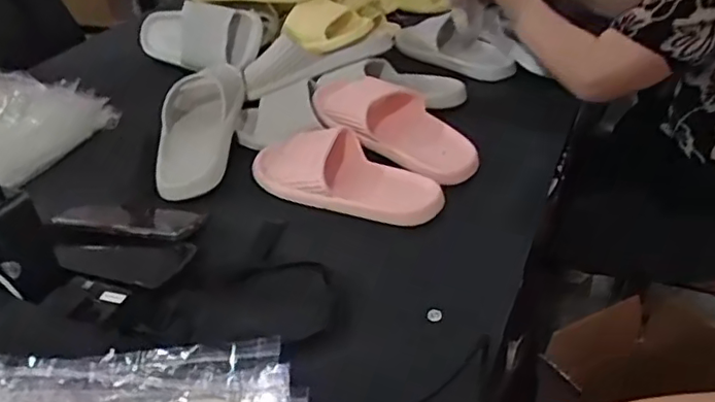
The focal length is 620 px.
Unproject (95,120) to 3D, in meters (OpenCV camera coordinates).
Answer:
(-0.415, -0.128, 0.985)

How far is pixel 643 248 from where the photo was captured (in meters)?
1.11

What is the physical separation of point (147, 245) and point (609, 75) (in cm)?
67.8

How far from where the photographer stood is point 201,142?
0.89 m

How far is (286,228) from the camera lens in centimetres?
71.8

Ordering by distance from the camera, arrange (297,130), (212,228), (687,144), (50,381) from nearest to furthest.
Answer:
(50,381) < (212,228) < (297,130) < (687,144)

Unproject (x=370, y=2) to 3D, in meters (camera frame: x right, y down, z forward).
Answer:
(0.026, -0.402, 1.261)

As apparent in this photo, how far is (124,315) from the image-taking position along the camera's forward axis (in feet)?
1.97

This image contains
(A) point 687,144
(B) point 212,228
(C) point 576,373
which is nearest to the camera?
(B) point 212,228

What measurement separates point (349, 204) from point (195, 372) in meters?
0.28

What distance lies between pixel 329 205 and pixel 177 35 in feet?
1.74

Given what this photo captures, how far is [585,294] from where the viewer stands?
70.30 inches

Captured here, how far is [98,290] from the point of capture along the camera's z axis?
0.62 metres

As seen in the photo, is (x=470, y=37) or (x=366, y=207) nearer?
(x=366, y=207)

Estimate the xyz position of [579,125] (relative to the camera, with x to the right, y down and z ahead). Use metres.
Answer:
(0.355, -0.121, 0.996)

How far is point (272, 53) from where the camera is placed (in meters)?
0.94

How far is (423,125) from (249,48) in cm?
40.0

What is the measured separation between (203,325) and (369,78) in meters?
0.43

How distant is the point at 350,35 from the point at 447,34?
18.8 centimetres

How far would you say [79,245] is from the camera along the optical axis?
69.7 centimetres

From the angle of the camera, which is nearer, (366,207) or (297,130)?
(366,207)

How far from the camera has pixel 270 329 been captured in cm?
62.3

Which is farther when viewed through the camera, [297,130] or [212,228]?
[297,130]
